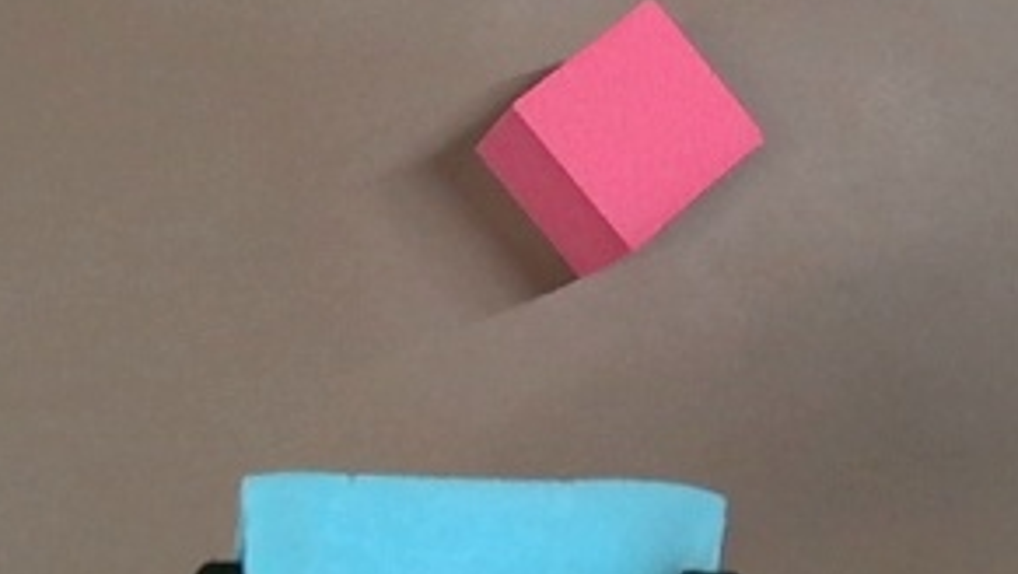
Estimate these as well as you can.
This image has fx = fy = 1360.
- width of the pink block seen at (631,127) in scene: 7.7 centimetres
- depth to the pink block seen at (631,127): 42.8 centimetres
